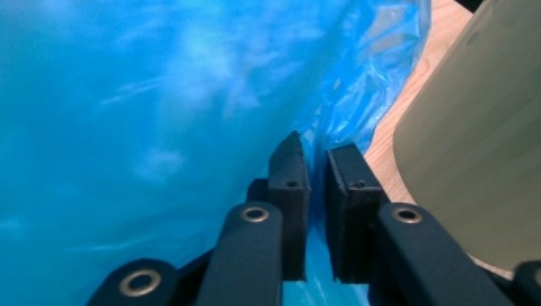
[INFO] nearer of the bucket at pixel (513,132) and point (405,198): The bucket at pixel (513,132).
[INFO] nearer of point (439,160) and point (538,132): Point (538,132).
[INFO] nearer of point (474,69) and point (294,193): Point (294,193).
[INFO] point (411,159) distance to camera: 26.0 centimetres.
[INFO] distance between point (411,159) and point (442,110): 4.7 centimetres.
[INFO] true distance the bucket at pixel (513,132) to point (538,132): 1.2 centimetres.
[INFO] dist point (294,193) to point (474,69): 18.0 centimetres.
